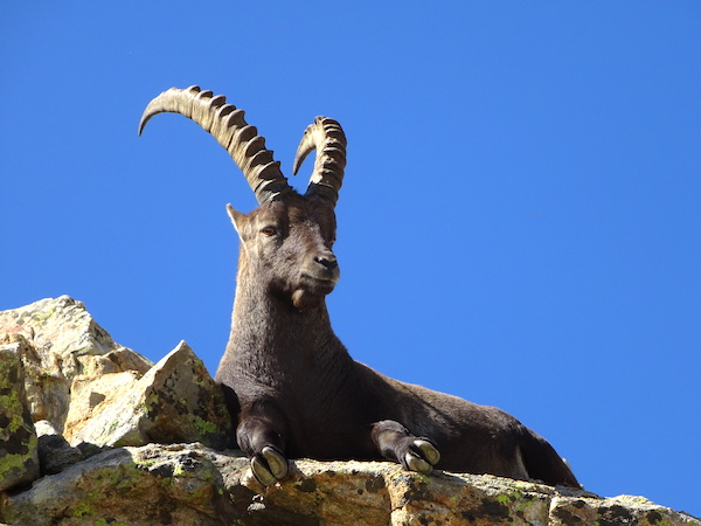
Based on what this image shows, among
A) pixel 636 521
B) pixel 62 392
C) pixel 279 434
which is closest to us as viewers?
pixel 636 521

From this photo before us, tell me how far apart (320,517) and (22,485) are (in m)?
2.37

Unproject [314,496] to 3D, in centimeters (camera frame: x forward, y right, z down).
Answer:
(1853, -28, 183)

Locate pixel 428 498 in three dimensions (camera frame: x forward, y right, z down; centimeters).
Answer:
(1772, 58, 176)

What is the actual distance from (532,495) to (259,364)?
18.2 ft

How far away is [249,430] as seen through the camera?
20.7 metres

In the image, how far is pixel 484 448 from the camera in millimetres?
23984

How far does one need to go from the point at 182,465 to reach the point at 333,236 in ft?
19.5

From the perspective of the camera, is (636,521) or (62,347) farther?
(62,347)

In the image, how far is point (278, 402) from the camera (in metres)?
22.1

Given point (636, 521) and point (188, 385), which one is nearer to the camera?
point (636, 521)

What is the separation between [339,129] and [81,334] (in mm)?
4450

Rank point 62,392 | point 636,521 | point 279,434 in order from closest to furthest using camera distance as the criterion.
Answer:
point 636,521 < point 279,434 < point 62,392

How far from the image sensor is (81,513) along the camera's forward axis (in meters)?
18.3

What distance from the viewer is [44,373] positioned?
26.7 m

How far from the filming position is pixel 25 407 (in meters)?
19.3

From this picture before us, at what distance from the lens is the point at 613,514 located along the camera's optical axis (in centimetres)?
1747

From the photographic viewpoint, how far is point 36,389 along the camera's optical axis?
26.0 metres

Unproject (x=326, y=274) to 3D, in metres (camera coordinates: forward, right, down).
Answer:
(22.11, -0.22, 0.10)

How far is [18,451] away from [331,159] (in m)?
7.74

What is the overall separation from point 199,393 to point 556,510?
5315mm

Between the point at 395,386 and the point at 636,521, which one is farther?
the point at 395,386

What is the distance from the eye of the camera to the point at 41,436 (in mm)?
20500
